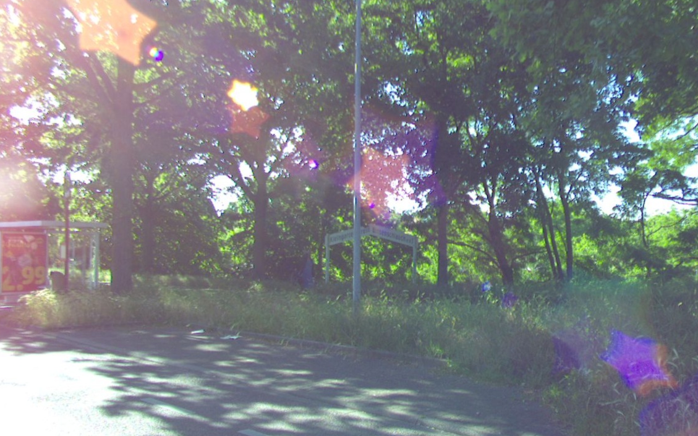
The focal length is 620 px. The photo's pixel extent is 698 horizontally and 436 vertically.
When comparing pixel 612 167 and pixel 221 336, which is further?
pixel 612 167

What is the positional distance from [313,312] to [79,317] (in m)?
5.20

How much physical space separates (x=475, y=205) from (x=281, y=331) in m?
14.2

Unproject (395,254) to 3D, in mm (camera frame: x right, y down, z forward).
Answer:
(2111, 1583, 27271)

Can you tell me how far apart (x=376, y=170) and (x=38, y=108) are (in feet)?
61.8

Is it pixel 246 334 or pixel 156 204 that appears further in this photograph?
pixel 156 204

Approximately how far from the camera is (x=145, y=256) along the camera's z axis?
1327 inches

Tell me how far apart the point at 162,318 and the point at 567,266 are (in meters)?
19.3

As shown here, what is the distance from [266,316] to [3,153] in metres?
18.5

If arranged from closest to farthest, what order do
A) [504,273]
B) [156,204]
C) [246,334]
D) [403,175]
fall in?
[246,334]
[403,175]
[504,273]
[156,204]

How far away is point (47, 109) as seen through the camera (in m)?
27.0

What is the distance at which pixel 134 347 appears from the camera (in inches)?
428

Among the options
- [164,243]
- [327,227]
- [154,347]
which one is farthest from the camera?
[164,243]

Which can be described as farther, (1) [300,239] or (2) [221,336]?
(1) [300,239]

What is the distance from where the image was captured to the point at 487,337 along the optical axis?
300 inches

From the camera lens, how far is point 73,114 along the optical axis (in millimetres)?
27970

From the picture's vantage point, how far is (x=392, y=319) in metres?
9.94

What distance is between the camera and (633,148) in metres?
22.3

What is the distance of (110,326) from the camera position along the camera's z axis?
13.4m

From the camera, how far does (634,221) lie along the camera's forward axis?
2299cm

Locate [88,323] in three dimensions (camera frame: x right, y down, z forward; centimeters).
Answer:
(-532, 213, 1348)

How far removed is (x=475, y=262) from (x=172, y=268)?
1601 centimetres

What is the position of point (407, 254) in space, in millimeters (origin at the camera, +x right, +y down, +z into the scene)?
(2638, 1599, 27478)
